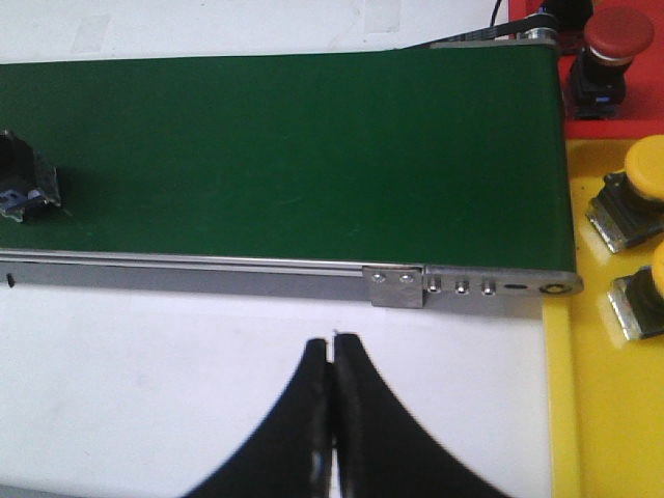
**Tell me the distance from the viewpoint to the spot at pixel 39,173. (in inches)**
About 12.4 inches from the camera.

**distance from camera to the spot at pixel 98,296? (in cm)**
Maybe 37.9 centimetres.

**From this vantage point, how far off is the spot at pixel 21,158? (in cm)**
Its depth is about 30.2 centimetres.

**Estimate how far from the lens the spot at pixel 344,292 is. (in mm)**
Its depth is about 350 millimetres.

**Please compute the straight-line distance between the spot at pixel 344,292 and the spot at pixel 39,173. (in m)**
Approximately 0.206 metres.

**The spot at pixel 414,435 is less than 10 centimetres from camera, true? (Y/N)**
Y.

